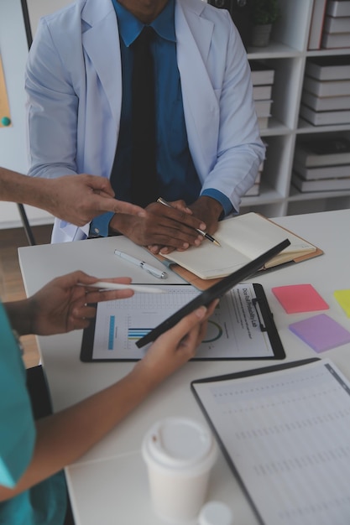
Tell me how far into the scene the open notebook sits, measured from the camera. About 1.488 m
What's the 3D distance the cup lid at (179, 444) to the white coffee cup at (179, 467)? About 0.028 m
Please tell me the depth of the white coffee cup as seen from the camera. About 0.893 m
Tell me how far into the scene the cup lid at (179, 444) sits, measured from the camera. About 0.909 m
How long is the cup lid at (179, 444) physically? About 0.084 m
